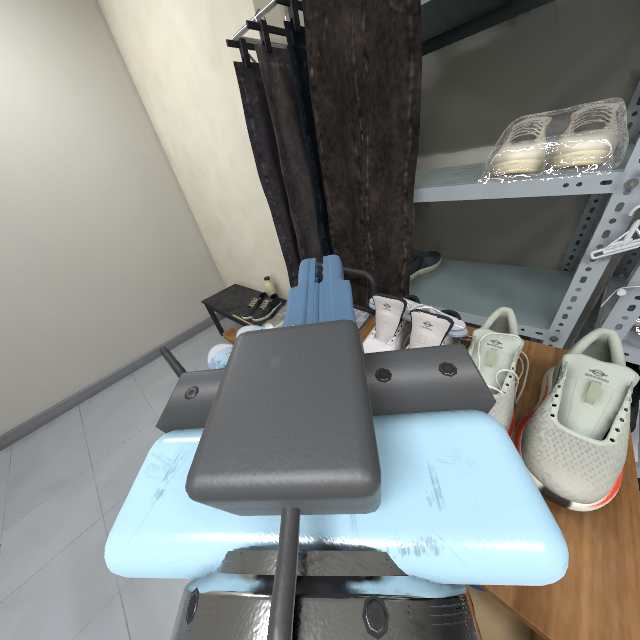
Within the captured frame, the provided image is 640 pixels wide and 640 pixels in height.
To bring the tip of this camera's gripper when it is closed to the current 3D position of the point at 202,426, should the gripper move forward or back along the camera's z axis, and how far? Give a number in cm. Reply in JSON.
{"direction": "back", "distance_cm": 8.7}

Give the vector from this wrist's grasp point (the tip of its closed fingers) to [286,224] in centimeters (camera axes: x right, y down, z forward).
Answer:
(-15.6, -40.8, 91.7)

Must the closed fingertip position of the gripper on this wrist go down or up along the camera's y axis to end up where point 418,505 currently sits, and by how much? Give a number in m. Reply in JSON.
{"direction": "down", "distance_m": 0.066}

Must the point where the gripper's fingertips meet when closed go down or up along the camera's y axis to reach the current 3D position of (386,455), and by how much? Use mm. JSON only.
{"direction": "down", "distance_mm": 60}

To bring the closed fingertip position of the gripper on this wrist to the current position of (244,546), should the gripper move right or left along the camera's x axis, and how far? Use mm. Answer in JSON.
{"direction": "left", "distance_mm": 17}

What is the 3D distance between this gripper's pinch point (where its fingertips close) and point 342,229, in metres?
0.702

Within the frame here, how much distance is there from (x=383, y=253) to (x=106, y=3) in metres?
2.437

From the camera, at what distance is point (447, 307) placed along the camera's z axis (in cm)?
76.9

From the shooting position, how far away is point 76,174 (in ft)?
5.336

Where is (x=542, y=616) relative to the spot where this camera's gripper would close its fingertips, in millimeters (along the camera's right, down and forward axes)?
(247, 362, 107)

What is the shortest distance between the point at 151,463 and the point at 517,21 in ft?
3.970

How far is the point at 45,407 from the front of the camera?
1.818 m

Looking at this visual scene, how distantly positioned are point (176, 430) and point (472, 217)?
3.936ft

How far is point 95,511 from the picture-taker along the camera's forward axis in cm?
124.4

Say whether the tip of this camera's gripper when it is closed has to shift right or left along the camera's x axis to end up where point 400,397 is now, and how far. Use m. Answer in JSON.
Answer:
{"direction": "right", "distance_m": 0.019}

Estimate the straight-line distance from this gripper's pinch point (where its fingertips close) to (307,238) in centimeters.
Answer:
96.6

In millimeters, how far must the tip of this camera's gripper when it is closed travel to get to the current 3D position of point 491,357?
429

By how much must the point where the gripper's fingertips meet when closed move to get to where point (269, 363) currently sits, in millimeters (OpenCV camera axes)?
(-13, 39, -105)

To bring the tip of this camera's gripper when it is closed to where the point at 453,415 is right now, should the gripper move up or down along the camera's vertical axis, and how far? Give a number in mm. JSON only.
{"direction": "down", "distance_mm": 53}

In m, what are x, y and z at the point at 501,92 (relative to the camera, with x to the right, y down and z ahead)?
(0.572, -0.717, 0.739)
